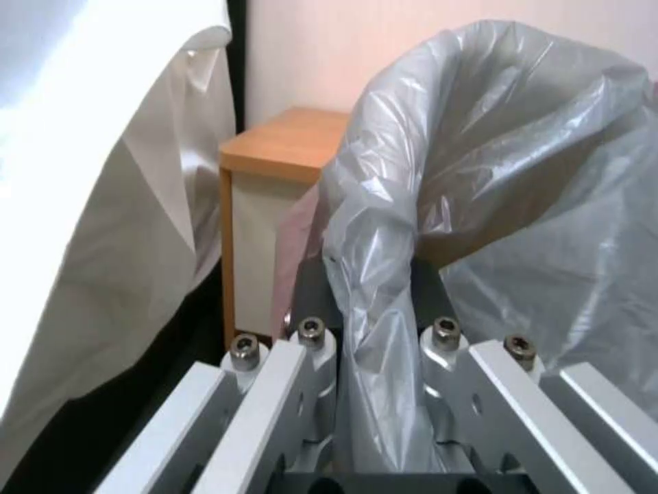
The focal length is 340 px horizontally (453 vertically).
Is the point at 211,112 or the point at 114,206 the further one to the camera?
the point at 211,112

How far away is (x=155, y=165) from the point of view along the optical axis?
168 millimetres

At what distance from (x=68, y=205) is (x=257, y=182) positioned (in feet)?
0.847

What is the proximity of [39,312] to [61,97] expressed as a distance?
0.142 feet

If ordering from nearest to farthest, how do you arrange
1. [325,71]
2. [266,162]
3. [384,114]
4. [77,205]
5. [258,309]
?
[77,205] < [384,114] < [266,162] < [258,309] < [325,71]

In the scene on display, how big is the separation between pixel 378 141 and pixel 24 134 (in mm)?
100

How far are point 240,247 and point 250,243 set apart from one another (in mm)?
12

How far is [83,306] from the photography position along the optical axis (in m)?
0.197

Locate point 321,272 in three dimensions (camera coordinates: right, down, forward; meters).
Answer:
(-0.003, 0.007, 0.119)

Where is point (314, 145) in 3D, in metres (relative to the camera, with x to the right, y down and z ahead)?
(-0.018, -0.085, 0.376)

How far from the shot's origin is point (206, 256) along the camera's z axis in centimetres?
46.3

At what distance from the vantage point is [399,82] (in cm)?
11.5

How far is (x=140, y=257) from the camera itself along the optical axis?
0.196 metres

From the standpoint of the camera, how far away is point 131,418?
390mm

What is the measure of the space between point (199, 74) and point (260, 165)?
6.71 inches

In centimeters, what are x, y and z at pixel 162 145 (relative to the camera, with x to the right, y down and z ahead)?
(-8.5, -3.9, 16.8)

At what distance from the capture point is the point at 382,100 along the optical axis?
114mm

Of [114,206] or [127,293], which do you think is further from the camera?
[127,293]

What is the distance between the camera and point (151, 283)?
211mm

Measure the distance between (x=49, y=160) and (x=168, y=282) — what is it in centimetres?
13.1

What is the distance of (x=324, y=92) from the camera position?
626 mm

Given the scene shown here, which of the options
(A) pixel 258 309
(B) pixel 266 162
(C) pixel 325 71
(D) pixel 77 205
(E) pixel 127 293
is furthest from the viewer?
(C) pixel 325 71

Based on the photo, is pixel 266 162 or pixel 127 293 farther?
pixel 266 162
